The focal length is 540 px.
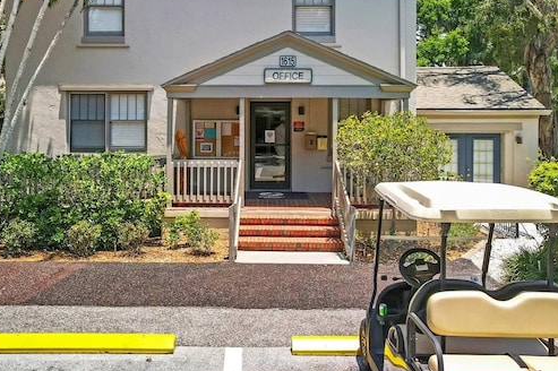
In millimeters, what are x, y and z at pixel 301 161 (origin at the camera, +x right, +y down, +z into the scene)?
(603, -656, 14608)

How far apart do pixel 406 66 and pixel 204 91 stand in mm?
5427

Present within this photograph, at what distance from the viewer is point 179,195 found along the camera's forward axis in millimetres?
11791

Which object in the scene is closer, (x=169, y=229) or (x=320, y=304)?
(x=320, y=304)

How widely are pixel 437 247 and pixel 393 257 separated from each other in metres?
1.07

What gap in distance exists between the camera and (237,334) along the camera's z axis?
6284mm

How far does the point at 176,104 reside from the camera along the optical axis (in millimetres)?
13310

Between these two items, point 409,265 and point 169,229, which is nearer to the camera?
point 409,265

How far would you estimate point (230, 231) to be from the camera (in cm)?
965

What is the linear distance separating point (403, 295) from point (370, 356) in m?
0.64

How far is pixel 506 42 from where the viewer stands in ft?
65.0

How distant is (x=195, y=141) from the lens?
14364mm

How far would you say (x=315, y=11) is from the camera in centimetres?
1391

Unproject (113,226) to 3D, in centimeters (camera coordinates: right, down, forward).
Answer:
(-316, 79, 1029)

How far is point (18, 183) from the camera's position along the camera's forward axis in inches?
417

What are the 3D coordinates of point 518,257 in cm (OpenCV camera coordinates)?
(360, 108, 837)

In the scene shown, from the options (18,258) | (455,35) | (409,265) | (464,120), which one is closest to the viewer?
(409,265)

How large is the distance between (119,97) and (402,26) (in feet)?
24.6

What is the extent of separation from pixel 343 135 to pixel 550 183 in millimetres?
4280

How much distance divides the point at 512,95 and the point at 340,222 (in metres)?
8.77

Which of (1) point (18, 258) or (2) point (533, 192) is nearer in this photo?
(2) point (533, 192)

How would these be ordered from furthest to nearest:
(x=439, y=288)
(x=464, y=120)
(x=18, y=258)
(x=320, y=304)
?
(x=464, y=120) → (x=18, y=258) → (x=320, y=304) → (x=439, y=288)

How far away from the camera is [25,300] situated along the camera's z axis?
23.8ft
